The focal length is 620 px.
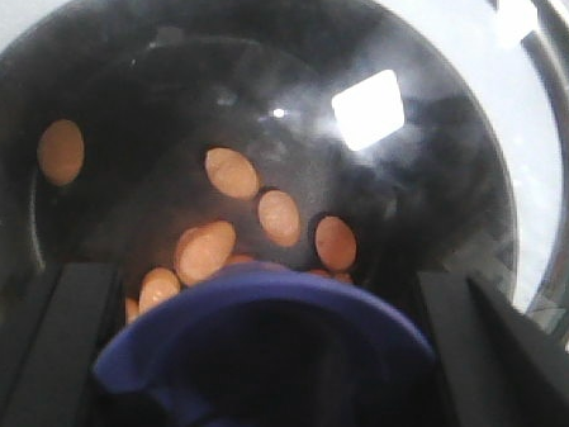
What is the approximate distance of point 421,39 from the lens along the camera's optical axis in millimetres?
237

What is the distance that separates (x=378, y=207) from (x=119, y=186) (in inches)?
4.18

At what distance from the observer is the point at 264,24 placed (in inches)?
9.41

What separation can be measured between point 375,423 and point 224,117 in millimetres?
170

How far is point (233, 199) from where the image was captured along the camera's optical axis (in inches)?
10.07

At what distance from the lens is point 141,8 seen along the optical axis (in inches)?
9.02

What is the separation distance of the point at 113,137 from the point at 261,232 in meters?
0.071

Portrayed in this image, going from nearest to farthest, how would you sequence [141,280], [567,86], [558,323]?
[567,86] → [558,323] → [141,280]

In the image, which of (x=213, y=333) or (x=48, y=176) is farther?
(x=48, y=176)

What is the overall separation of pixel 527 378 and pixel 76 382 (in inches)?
2.42

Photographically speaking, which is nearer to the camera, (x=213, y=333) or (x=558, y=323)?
(x=213, y=333)

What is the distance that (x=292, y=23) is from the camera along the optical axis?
0.782 ft

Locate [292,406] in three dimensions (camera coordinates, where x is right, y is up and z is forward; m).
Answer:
(0.001, -0.030, 0.099)

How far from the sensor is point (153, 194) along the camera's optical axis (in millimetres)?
251

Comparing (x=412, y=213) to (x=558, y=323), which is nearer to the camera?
(x=558, y=323)

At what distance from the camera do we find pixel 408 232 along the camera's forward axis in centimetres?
26.1

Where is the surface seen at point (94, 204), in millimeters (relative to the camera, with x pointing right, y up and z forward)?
(-76, 4, 246)

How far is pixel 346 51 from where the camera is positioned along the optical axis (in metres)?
0.242

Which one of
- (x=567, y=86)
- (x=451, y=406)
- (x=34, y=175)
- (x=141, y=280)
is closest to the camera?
(x=451, y=406)

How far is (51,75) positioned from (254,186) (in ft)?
0.292

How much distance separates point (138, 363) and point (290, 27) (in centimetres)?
17.7

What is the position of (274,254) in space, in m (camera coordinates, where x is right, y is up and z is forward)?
(-0.004, -0.017, 0.264)

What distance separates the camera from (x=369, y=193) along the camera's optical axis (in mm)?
261
